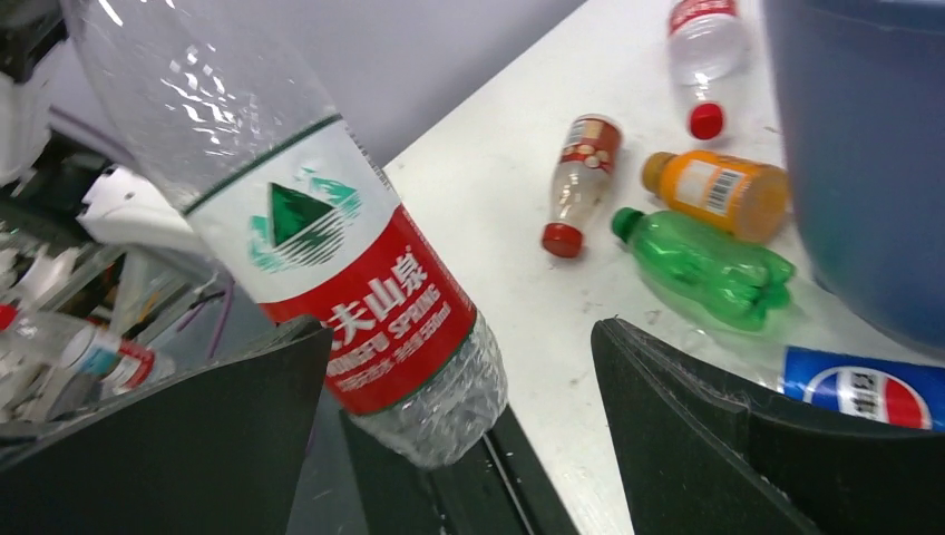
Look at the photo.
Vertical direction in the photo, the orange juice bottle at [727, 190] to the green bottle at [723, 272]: down.
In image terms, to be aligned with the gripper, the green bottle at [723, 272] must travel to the left.
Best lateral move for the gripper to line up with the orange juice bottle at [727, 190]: right.
